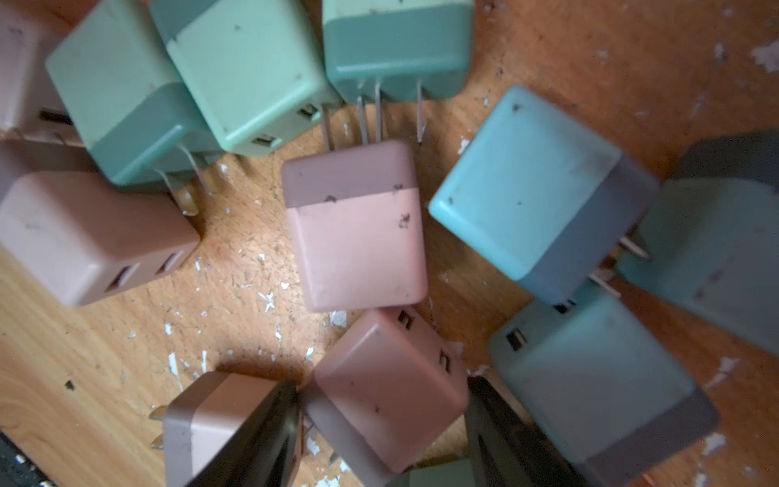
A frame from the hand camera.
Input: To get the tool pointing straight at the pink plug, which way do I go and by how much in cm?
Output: 0.2 centimetres right / 1.1 centimetres up
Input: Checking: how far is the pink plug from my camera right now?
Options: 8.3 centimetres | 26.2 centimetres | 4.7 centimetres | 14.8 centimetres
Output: 8.3 centimetres
